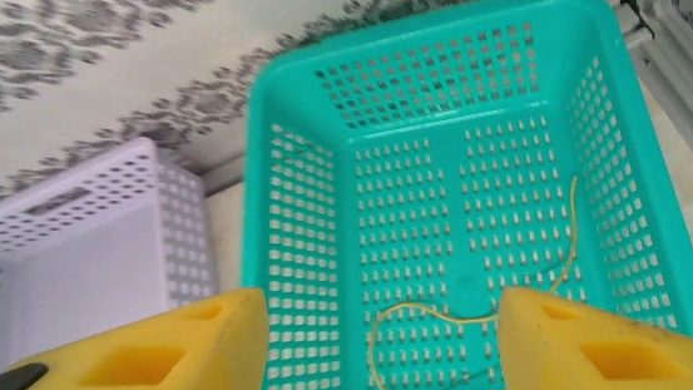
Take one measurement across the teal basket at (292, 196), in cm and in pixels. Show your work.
True size ≈ 26.2 cm
Edge pixels: (242, 273), (666, 167)
Size in the image = √((666 - 242)² + (273 - 167)²) = 437 px
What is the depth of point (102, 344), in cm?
7.0
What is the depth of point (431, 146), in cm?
42.5
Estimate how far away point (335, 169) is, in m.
0.43
